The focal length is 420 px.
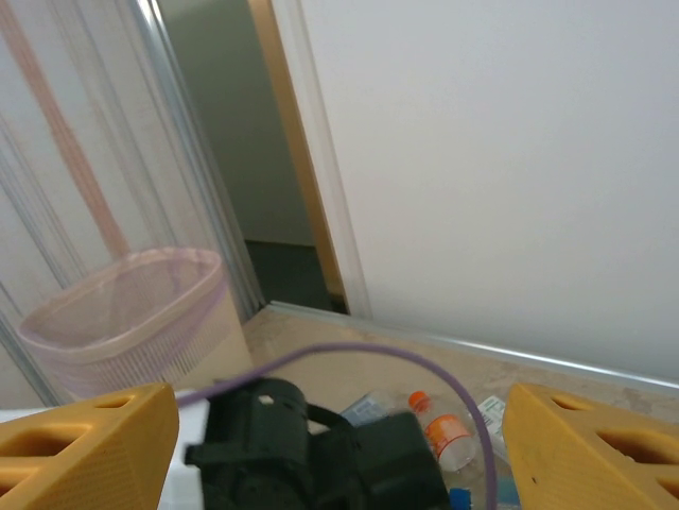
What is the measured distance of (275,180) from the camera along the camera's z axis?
120.71 inches

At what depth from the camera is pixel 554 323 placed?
735mm

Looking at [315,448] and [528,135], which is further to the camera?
[528,135]

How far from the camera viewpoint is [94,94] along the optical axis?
762 millimetres

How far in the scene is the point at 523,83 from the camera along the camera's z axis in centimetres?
58.5

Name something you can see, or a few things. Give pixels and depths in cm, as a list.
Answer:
- orange-capped bottle (446, 434): 54.1 cm

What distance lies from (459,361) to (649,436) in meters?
0.707

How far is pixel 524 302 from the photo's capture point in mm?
749

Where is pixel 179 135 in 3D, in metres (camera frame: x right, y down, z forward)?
(-0.341, -0.254, 0.903)

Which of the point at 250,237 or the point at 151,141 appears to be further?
the point at 250,237

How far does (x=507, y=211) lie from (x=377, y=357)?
35.4 cm

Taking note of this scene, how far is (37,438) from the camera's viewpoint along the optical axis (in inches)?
2.82

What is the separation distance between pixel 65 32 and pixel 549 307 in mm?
966

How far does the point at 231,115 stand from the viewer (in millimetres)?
2985

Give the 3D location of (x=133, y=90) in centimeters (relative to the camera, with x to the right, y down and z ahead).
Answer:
(-40.2, -31.8, 81.7)

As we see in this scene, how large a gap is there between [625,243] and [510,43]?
334 millimetres

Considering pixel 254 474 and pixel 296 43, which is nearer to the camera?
pixel 254 474

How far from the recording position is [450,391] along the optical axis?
68.1cm
